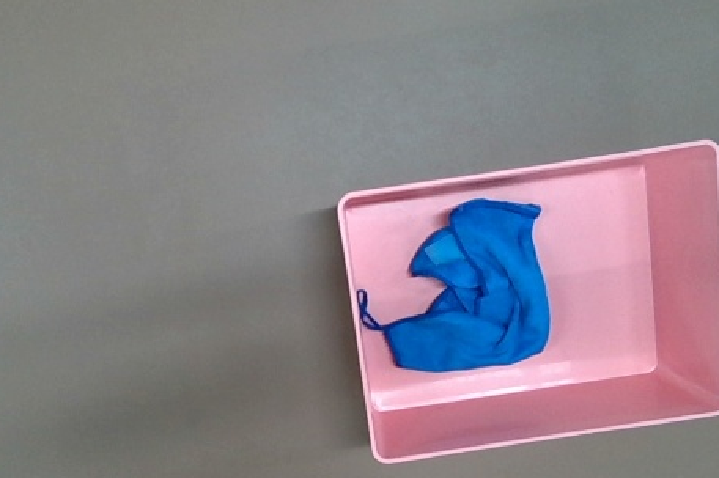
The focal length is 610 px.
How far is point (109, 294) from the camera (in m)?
0.625
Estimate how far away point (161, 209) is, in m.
0.610
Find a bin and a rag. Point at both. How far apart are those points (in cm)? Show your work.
Bin: pixel (685, 291), depth ≈ 57.6 cm
Rag: pixel (479, 288), depth ≈ 60.4 cm
Gap in the image plane ≈ 19.0 cm
Depth gap = 60.4 - 57.6 = 2.8 cm
Distance = √(gap in the image plane² + depth gap²) = √(19.0² + 2.8²) = 19.2 cm
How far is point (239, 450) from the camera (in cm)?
65.3
